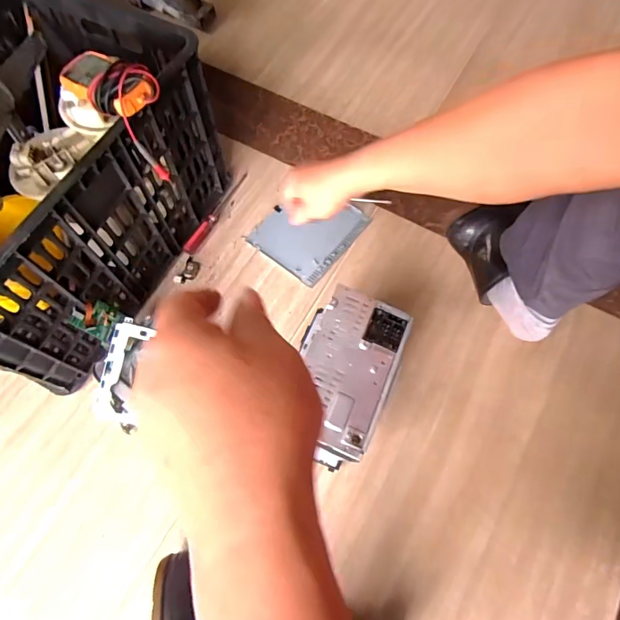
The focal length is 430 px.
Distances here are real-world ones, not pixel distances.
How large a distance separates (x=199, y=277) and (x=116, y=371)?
206 mm

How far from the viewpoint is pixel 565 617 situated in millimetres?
546

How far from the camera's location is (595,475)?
2.023 ft

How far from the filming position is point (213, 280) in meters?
0.740

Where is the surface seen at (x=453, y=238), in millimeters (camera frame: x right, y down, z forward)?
(245, -123, 727)

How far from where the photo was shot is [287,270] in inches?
29.35

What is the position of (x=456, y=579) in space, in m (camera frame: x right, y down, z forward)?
(0.199, 0.366, 0.579)

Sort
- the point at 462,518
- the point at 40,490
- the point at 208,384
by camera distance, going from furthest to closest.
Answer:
the point at 40,490 > the point at 462,518 > the point at 208,384

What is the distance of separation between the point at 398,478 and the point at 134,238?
0.532 m

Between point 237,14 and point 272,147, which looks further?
point 237,14

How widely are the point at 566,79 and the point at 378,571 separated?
59.1 centimetres

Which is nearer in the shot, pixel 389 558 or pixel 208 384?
pixel 208 384

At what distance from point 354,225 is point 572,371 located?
1.423 ft

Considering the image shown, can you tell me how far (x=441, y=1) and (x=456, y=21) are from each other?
6.5 cm

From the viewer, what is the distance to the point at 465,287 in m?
0.725

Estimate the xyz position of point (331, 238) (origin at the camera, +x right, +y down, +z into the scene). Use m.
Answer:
(0.039, -0.130, 0.770)

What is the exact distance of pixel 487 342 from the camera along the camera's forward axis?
2.243 ft

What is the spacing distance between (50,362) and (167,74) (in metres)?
0.420

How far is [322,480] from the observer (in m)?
0.612

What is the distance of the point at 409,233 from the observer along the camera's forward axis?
0.773m

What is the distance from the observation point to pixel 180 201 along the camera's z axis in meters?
0.718

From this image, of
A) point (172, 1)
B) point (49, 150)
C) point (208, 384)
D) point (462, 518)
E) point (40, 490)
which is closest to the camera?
point (208, 384)

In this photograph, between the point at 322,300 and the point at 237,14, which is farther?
the point at 237,14
